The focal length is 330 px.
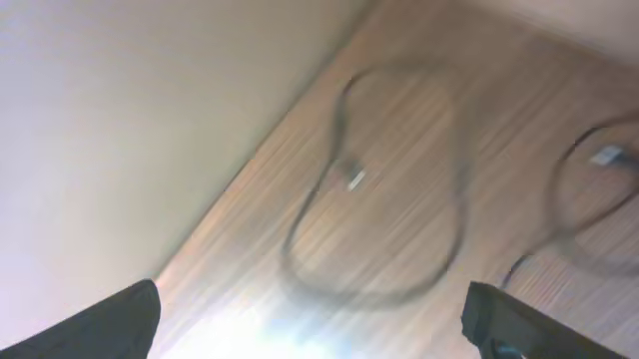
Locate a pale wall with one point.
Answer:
(120, 120)

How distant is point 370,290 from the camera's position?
369 millimetres

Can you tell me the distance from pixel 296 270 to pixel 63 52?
325 mm

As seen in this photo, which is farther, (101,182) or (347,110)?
(347,110)

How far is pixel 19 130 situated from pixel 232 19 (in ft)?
0.738

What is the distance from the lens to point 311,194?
0.429m

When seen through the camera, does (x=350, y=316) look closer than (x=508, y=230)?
No

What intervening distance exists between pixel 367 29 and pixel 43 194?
0.440 m

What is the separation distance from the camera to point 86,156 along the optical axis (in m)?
0.337

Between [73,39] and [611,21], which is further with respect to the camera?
[611,21]

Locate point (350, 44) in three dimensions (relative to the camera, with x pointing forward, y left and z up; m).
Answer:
(0.461, -0.049, 0.192)

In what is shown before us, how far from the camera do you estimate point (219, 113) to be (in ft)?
1.376

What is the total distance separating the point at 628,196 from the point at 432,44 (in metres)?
0.260

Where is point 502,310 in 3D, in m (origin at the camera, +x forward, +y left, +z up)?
(0.078, -0.045, -0.032)

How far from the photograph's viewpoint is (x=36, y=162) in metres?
0.307

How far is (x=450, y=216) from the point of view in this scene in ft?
1.158

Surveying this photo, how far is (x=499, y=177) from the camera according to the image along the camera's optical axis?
342 millimetres

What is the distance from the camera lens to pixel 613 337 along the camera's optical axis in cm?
27.8
